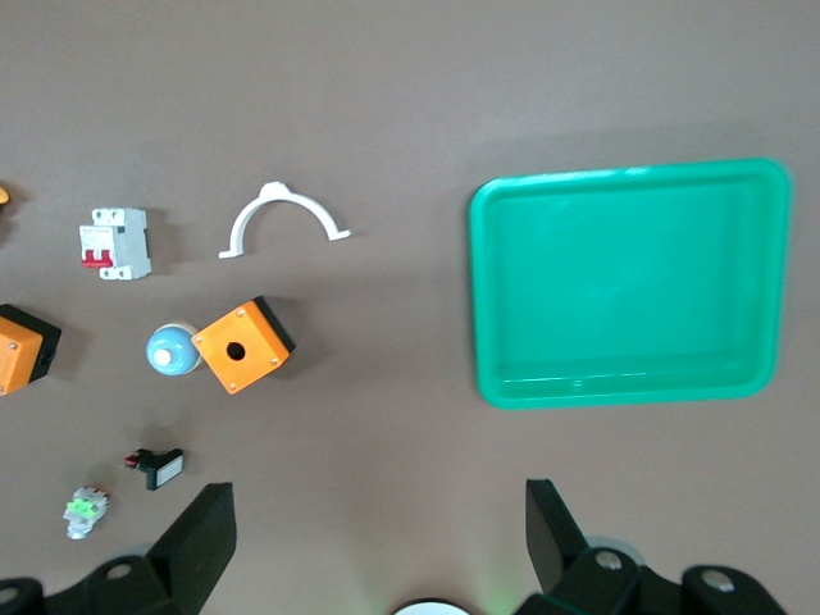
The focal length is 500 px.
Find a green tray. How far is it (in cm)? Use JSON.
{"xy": [628, 285], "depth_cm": 56.3}
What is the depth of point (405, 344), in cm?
59.4
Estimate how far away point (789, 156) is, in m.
0.523
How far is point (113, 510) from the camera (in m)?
0.671
